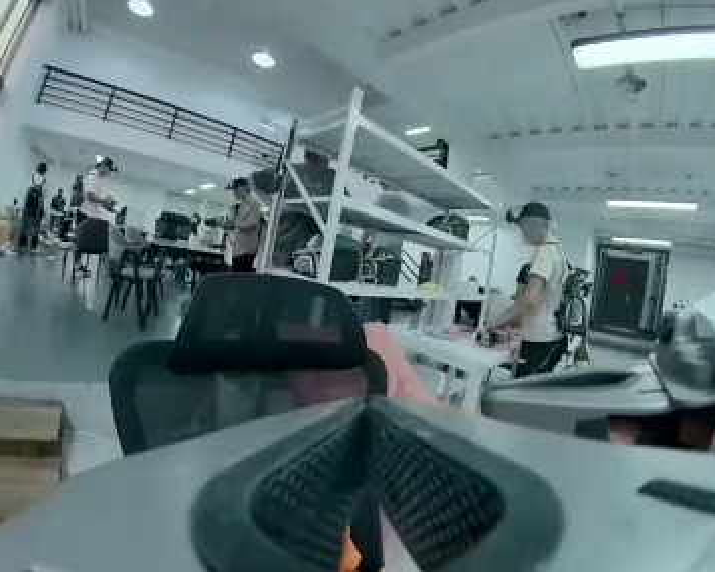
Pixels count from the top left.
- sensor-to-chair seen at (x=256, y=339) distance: 1.7 ft
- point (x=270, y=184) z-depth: 5.5 ft
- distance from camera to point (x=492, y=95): 7.1 ft
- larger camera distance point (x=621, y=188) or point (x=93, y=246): point (x=621, y=188)
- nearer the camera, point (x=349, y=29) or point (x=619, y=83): point (x=619, y=83)
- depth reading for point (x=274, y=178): 5.4 ft
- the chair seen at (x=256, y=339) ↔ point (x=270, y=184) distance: 4.6 ft
